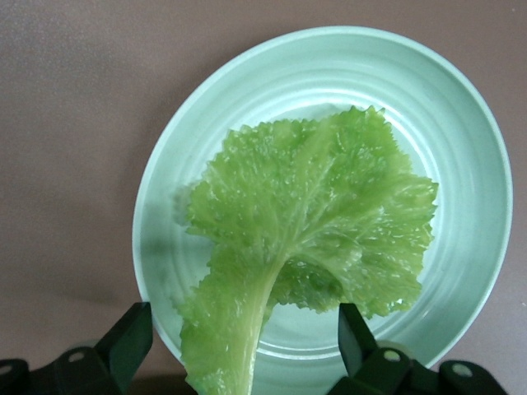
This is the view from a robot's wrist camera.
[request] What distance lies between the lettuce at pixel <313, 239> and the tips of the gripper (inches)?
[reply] Around 2.2 in, I'd say.
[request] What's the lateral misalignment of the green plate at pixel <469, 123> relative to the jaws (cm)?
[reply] 11.6 cm right, approximately.
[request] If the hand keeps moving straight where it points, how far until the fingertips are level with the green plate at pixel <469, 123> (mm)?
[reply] 10 mm or so.
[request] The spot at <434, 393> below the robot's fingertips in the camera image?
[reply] Yes.
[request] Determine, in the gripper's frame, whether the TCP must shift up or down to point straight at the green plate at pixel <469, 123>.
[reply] The gripper should go up.
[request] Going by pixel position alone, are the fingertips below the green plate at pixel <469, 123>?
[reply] Yes.
